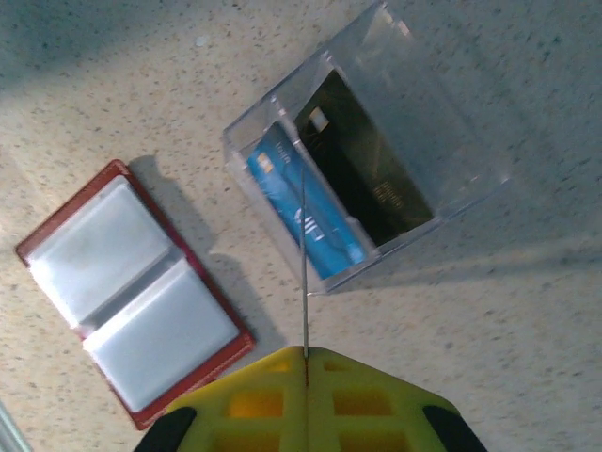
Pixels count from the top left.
What is the real-world size of the blue credit card near <333, 247> at its longest?

84 millimetres

What's the z-distance of the blue credit card near <333, 247> from the camera?

200 millimetres

